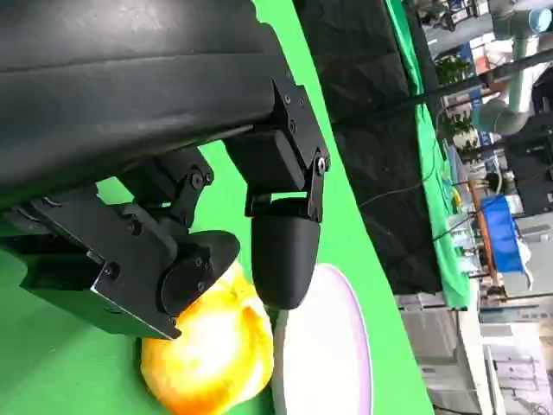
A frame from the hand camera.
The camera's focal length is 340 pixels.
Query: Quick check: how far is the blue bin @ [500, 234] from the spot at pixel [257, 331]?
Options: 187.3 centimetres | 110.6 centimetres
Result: 110.6 centimetres
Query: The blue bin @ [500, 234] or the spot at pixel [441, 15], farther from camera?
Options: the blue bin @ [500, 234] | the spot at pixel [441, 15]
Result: the spot at pixel [441, 15]
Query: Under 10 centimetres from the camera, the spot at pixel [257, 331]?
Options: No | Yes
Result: No
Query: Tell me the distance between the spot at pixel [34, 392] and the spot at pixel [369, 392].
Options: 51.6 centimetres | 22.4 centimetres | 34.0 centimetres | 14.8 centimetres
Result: 34.0 centimetres
